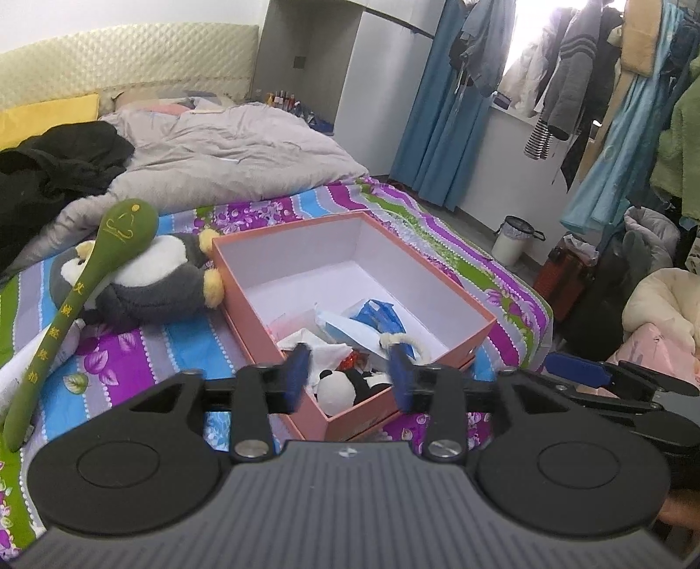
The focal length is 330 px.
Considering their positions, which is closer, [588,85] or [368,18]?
[588,85]

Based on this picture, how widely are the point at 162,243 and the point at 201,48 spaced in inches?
65.86

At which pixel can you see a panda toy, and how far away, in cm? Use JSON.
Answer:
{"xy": [335, 385], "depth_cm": 38.6}

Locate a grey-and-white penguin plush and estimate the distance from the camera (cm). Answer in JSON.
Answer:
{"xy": [145, 280], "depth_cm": 40.5}

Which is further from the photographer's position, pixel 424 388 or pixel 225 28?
pixel 225 28

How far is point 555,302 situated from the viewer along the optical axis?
5.018ft

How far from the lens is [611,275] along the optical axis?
3.896 ft

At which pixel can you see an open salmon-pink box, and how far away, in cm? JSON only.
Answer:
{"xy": [460, 302], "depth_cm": 50.1}

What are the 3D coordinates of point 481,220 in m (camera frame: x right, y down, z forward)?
(1.024, -0.420, 2.384)

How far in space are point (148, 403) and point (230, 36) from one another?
2124 mm

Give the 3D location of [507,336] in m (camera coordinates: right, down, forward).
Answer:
(0.329, 0.128, 0.618)

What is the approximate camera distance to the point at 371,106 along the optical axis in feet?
6.652

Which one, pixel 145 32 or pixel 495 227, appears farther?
pixel 495 227

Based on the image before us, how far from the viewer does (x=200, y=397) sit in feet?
0.270

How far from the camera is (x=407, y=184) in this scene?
8.440ft

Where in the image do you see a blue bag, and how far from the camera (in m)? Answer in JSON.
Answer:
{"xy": [376, 317], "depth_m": 0.505}

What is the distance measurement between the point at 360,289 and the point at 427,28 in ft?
7.212

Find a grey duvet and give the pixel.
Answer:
(228, 158)

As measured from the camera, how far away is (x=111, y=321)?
0.391 m

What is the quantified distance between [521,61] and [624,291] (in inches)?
47.96

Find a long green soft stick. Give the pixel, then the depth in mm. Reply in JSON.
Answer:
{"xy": [79, 300], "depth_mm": 338}

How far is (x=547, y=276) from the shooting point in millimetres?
1547

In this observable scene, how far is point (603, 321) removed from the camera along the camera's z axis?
46.25 inches
